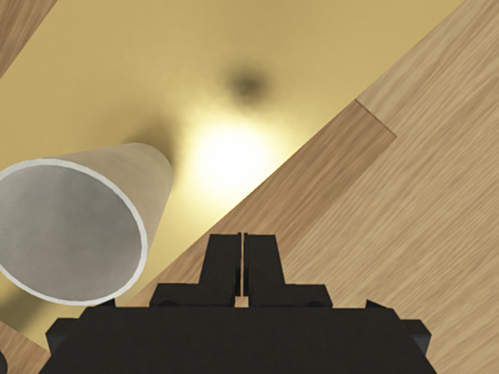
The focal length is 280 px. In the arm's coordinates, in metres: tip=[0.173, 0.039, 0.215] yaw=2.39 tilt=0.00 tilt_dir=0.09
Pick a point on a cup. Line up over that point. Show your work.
Cup: at (82, 221)
Going straight down, the gripper lands at: (244, 161)
Gap right in the picture ≈ -0.121 m
Gap up in the picture ≈ -0.035 m
Picture right, in the arm's axes = (cos(yaw), sin(yaw)) = (cos(2.39), sin(2.39)) = (-0.731, 0.683)
Picture up, in the arm's axes = (-sin(yaw), cos(yaw)) = (-0.683, -0.731)
Move = gap right × picture right + gap up × picture up = -0.121 × (-0.731, 0.683) + (-0.035) × (-0.683, -0.731) = (0.112, -0.057) m
Goal = tip + move = (0.173, 0.039) + (0.112, -0.057) = (0.285, -0.018) m
Distance to move = √(0.112² + (-0.057)²) = 0.126 m
Lined up before the move (within 0.02 m)? 0.126 ≥ 0.02, so no
